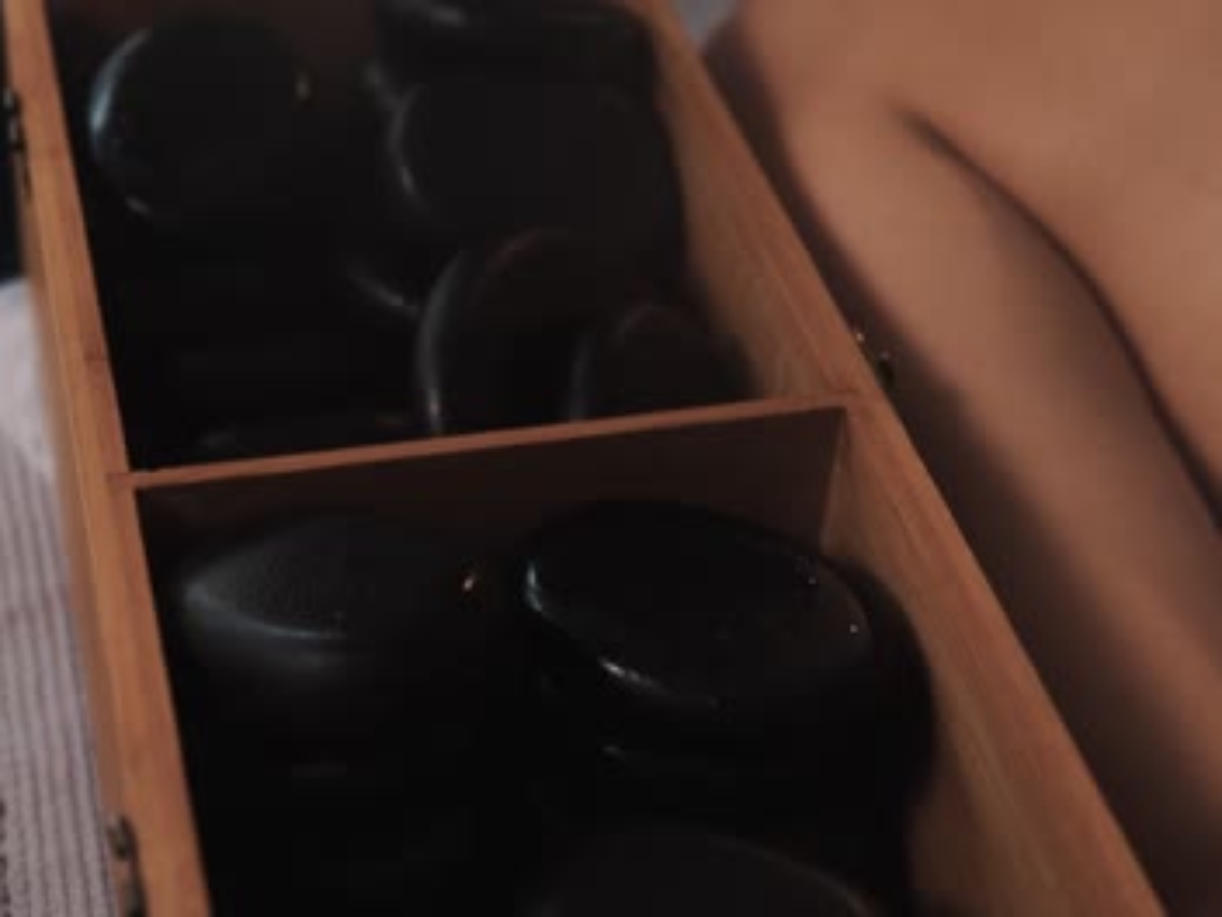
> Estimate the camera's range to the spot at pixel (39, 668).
67.6 cm
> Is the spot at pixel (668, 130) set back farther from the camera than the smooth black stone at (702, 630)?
yes
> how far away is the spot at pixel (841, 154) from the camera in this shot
65.4 cm
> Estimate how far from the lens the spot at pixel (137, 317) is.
65.5 cm
